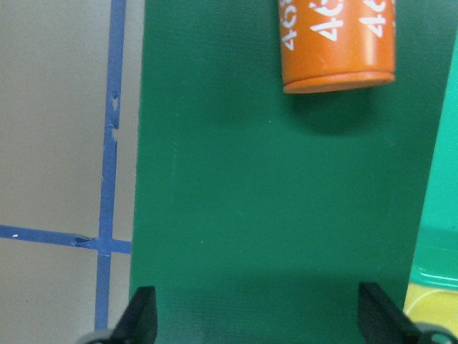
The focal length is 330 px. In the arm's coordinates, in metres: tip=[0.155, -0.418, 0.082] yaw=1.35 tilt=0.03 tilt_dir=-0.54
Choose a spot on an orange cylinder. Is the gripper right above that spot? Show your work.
Orange cylinder: pixel (338, 42)
Spot straight below the gripper: (253, 277)
Gap right in the image ≈ 0.032 m
Gap up in the image ≈ 0.111 m
Image right, in the arm's axes = (cos(yaw), sin(yaw)) = (cos(1.35), sin(1.35)) = (0.219, 0.976)
Image up, in the arm's axes = (-sin(yaw), cos(yaw)) = (-0.976, 0.219)
Move = gap right × image right + gap up × image up = 0.032 × (0.219, 0.976) + 0.111 × (-0.976, 0.219) = (-0.101, 0.056) m
Target = tip + move = (0.155, -0.418) + (-0.101, 0.056) = (0.054, -0.362) m
Length of the move = √((-0.101)² + 0.056²) = 0.115 m
Lined up (within 0.02 m)? 0.115 ≥ 0.02, so no
